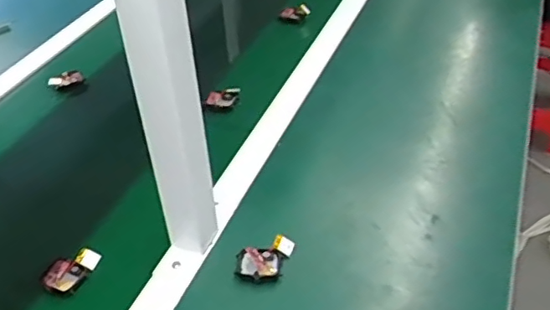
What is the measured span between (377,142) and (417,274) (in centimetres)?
19.3

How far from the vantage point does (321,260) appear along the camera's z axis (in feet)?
1.931

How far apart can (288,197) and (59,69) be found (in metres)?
0.427

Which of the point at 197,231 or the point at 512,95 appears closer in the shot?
the point at 197,231

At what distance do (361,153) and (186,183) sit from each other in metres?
0.243

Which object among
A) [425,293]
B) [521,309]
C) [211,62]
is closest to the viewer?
[425,293]

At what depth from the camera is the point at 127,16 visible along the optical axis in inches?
17.34

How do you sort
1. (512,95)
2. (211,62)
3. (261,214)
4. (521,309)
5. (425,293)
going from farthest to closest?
1. (211,62)
2. (521,309)
3. (512,95)
4. (261,214)
5. (425,293)

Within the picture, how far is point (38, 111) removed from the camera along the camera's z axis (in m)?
0.851

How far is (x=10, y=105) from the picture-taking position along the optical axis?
0.831 metres

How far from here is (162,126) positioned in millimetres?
503

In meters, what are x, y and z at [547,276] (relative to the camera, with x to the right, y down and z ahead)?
(0.599, 0.267, 1.285)

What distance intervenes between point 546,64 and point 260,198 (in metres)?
1.127

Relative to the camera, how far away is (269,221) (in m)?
0.622

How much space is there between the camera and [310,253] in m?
0.598

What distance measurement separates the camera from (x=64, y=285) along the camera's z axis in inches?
22.56

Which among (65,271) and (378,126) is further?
(378,126)

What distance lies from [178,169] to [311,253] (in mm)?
168

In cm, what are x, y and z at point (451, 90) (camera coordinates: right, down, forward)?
(23.8, -8.8, 78.4)

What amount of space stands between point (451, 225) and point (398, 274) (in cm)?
9.0

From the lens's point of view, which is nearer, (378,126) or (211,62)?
(378,126)

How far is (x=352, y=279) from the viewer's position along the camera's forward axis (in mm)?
569

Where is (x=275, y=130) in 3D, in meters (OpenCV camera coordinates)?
(0.000, -0.051, 1.200)
